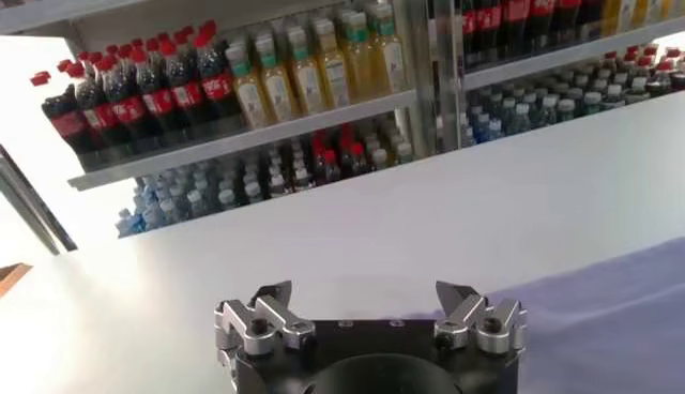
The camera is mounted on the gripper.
The estimated depth of the point at (541, 257) from the camera is 25.9 cm.
The direct distance between the point at (600, 92) and the point at (143, 252) works out to 122.5 cm.
Of the point at (46, 309) and the point at (600, 92), the more distant from the viewpoint is the point at (600, 92).
The image puts the point at (608, 69) at a depth of 110.3 cm.
